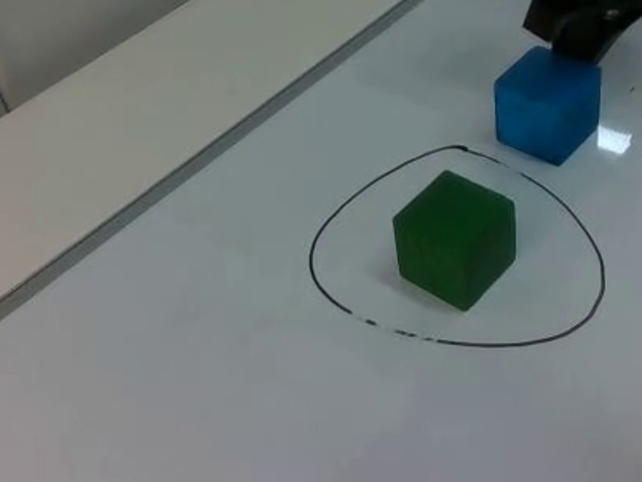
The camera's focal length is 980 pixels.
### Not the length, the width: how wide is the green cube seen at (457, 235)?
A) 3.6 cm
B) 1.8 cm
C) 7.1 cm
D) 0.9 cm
C) 7.1 cm

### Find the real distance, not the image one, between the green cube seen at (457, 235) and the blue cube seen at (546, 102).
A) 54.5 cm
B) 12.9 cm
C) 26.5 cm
B) 12.9 cm

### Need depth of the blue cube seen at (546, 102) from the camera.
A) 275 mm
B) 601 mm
B) 601 mm

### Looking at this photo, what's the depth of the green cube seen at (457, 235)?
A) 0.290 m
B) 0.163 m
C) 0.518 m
C) 0.518 m

